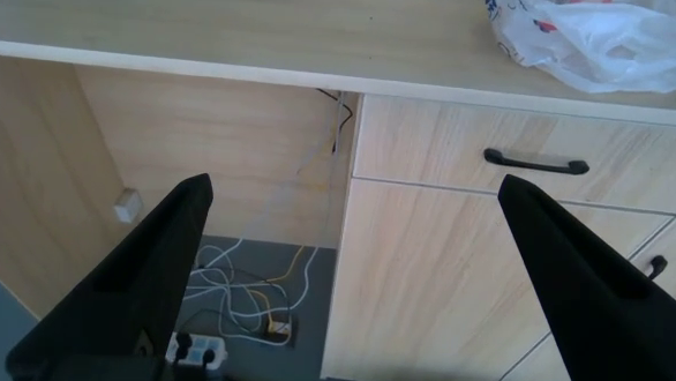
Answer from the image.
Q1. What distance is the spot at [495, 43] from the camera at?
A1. 51.4 centimeters

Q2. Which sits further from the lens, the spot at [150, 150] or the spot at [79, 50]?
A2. The spot at [150, 150]

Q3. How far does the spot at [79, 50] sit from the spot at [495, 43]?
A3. 51.1 centimeters

